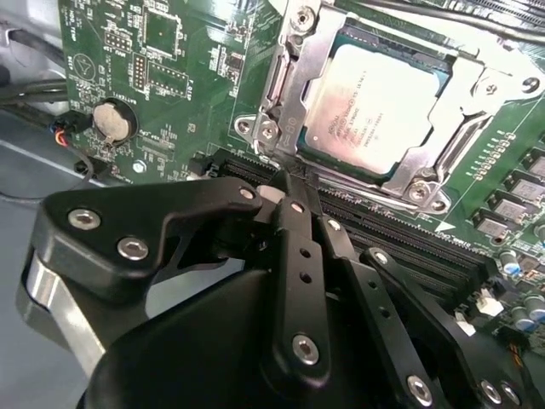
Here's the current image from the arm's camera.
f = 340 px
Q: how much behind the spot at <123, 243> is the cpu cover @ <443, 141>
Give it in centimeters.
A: around 5.9 cm
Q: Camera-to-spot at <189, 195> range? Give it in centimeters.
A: around 9.4 cm
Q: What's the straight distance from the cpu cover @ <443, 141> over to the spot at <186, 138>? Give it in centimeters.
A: around 11.5 cm
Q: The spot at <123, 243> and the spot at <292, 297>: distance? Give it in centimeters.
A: around 3.7 cm
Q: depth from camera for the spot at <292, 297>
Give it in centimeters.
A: around 7.3 cm
